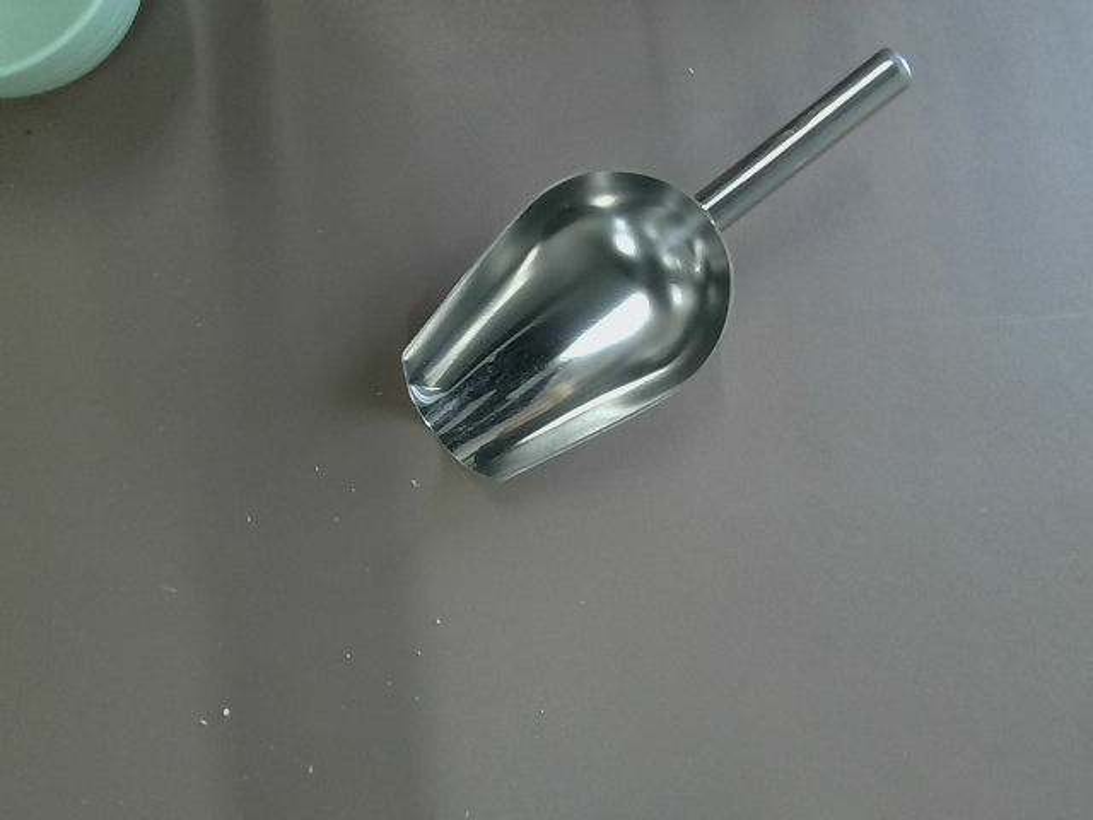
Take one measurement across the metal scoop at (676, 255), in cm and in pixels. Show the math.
True size ≈ 7.6 cm
Endpoints: (594, 173), (728, 307)
Apparent size = sqrt((728 - 594)^2 + (307 - 173)^2) = 190 px
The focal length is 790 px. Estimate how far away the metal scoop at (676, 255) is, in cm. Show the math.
Depth = focal length * true size / apparent size = 790 * 7.6 / 190 = 31.6 cm
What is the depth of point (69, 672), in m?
0.35
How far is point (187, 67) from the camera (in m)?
0.35
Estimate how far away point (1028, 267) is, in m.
0.36
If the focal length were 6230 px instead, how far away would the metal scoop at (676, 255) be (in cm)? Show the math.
Depth = focal length * true size / apparent size = 6230 * 7.6 / 190 = 249.2 cm
